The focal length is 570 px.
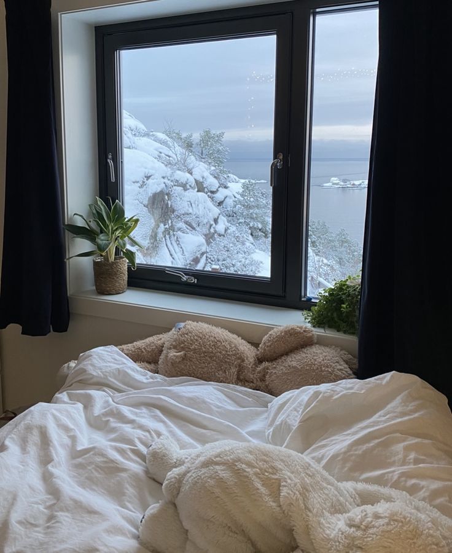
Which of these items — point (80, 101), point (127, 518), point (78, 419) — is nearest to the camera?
point (127, 518)

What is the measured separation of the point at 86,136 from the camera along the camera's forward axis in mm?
2508

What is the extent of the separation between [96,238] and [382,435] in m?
1.45

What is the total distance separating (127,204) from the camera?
2.60 metres

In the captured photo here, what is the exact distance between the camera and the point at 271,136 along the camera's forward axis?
221 centimetres

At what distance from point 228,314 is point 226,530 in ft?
3.78

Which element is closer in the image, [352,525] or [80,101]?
[352,525]

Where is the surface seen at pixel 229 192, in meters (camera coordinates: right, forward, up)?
(0.01, 2.35, 0.35)

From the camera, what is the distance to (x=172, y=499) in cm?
120

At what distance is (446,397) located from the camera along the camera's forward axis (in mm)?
1613

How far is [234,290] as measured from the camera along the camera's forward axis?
7.82 feet

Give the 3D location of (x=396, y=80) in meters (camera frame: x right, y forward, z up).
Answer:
(0.49, 1.65, 0.57)

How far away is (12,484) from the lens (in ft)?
4.33

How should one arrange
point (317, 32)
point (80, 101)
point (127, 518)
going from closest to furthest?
1. point (127, 518)
2. point (317, 32)
3. point (80, 101)

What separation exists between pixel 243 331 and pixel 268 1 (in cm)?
121

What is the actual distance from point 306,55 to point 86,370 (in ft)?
4.45

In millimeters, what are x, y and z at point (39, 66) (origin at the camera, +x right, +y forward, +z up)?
(-738, 2254, 831)

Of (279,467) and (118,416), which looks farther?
(118,416)

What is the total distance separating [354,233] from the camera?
2125 millimetres

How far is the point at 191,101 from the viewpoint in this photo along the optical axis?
7.80 feet

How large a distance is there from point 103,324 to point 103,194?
23.9 inches

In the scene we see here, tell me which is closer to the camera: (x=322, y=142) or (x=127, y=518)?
(x=127, y=518)

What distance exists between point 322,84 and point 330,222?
1.67 ft
